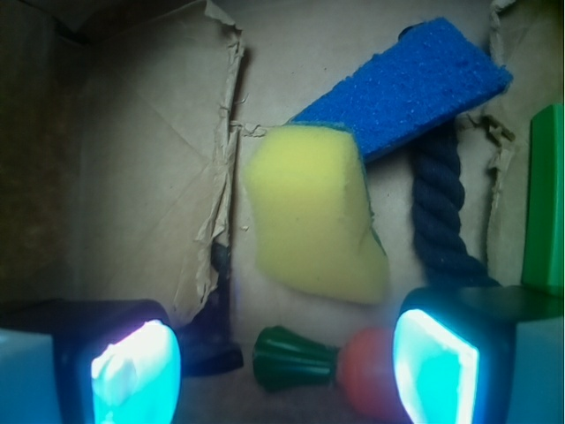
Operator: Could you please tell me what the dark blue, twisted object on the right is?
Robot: It is a piece of thick rope.
Operator: How distant is the green block located at <546, 199> from pixel <469, 89>? Answer in mm. No need to be exact.
Robot: 46 millimetres
Operator: How far away does pixel <189, 203> sit from the point where this was shot? Answer in mm. No need to be exact.
Robot: 133 millimetres
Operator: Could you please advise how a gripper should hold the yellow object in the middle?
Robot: Gently, as it looks soft.
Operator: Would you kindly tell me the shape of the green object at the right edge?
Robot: The part in view is a long, straight-sided rectangular shape.
Operator: From this vantage point, how far off is the blue sponge located at <410, 84>? Answer in mm. No need to be exact.
Robot: 86 millimetres
Operator: Camera-to-green block located at <546, 199> range? Answer in mm. No need to be exact.
Robot: 86 millimetres
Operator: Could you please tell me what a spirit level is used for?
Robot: A spirit level is used to check whether a surface is perfectly horizontal or vertical.
